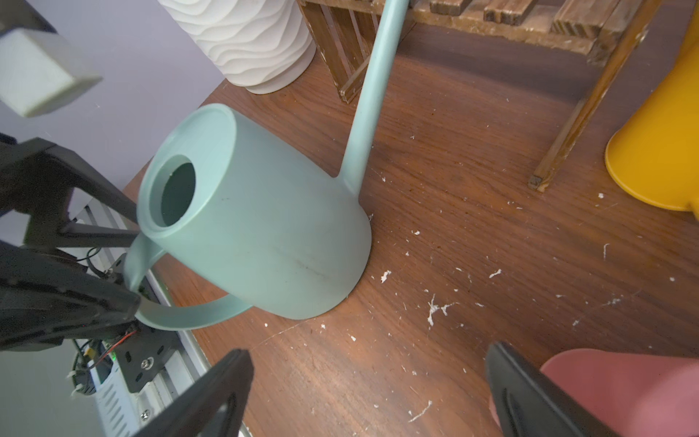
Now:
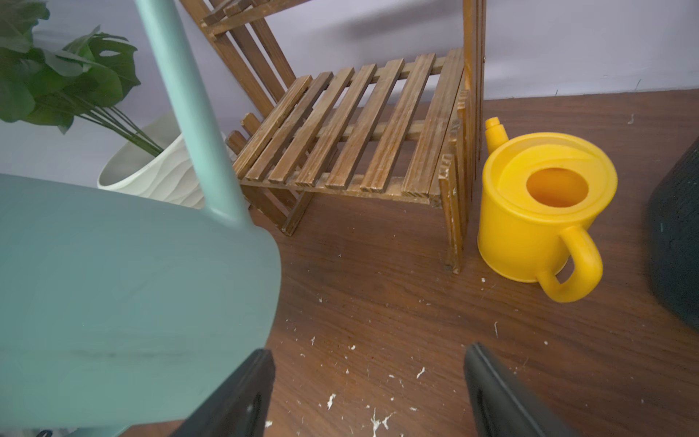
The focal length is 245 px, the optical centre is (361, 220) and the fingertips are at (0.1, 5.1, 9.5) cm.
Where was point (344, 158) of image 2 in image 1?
out of view
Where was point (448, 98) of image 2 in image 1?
out of view
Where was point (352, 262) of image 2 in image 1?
[428, 147]
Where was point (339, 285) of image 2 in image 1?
[408, 168]
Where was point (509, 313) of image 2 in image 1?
[629, 238]
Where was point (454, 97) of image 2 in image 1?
out of view
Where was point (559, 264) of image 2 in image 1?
out of view
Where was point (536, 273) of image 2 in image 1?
[691, 199]
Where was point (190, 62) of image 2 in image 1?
out of view
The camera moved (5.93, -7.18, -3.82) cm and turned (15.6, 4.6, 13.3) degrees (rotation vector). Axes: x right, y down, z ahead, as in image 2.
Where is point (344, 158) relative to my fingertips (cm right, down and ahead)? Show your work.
In image 1: out of view, so can't triangulate
Depth: about 24.7 cm
Right of the camera: about -1.6 cm
Down from the camera: about -5.8 cm
Offset = (right, down, depth) - fingertips = (-1.6, -5.8, 24.7) - (0.1, 5.1, 9.5) = (-1.7, -10.9, 15.2) cm
Between the fingers? no
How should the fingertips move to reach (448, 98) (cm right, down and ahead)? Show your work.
In image 1: out of view, so can't triangulate
Depth: about 24.9 cm
Right of the camera: about 8.9 cm
Down from the camera: about -11.5 cm
Offset = (right, down, depth) - fingertips = (8.9, -11.5, 24.9) - (0.1, 5.1, 9.5) = (8.8, -16.6, 15.4) cm
Between the fingers? no
